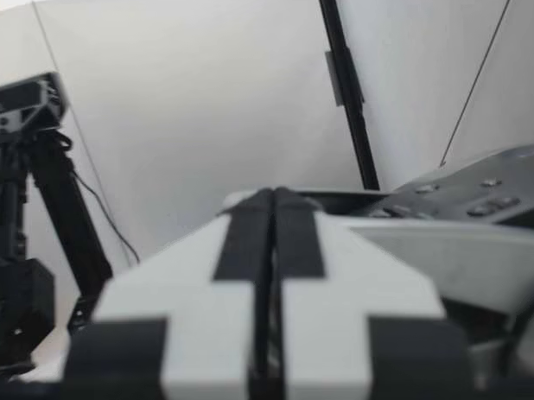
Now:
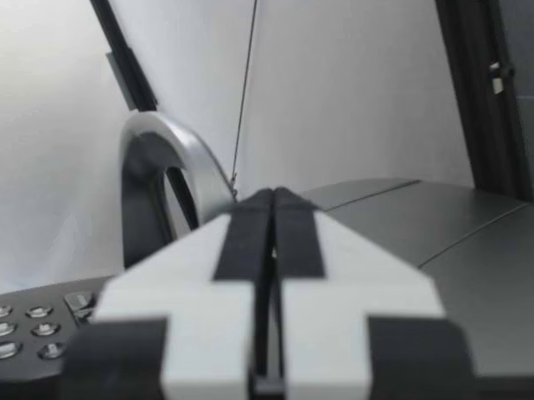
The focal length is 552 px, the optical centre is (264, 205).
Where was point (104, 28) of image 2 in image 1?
[328, 28]
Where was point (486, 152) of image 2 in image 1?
out of view
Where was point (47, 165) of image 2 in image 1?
[252, 150]
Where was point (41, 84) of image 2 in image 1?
[261, 76]
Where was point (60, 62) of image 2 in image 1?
[281, 58]
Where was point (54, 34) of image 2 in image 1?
[281, 33]
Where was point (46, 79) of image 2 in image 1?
[266, 73]
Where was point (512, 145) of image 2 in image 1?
out of view
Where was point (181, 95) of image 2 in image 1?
[395, 89]
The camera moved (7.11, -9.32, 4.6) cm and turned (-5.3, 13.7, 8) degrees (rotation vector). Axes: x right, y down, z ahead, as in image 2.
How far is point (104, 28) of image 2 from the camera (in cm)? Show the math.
In image 1: (328, 28)
Lens distortion: small
With the camera's turn undone = (328, 28) rotated by (5.3, -13.7, -8) degrees = (165, -30)
Parallax in x = 165 - 104 = 61 px
Pixels from centre = 165 - 264 = -99 px
Depth = (focal length * move right - pixels from centre * move ahead) / parallax = (552 * 7.11 - (-99) * 4.6) / 61 = (3924.72 - (-455.4)) / 61 = 4380.12 / 61 = 71.8 cm
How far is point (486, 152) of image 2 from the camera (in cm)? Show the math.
In image 1: out of view, so can't triangulate
Estimated depth ≈ 27.9 cm
